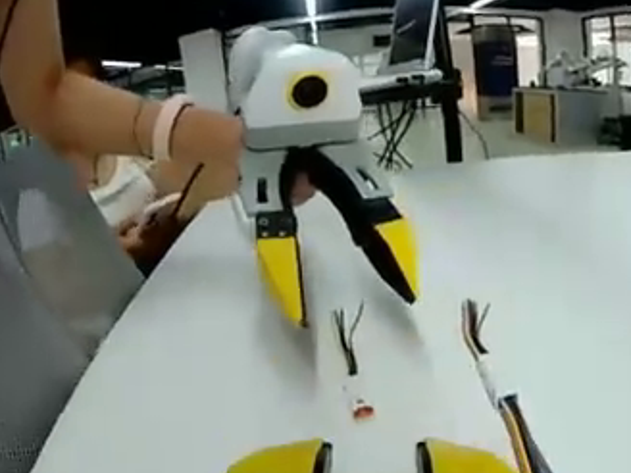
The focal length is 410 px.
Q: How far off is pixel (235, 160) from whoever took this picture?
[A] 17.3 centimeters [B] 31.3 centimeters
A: B
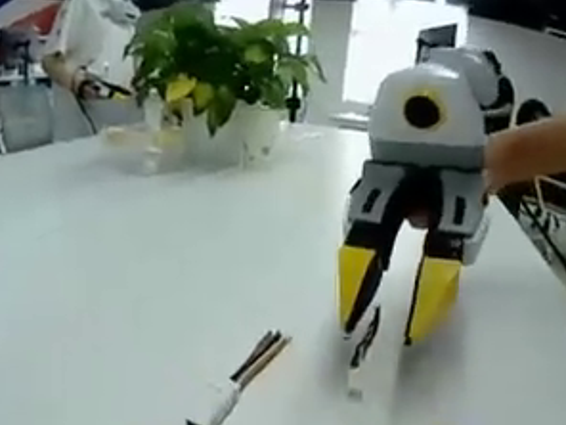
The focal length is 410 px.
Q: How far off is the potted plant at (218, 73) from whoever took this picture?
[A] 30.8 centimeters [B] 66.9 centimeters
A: B
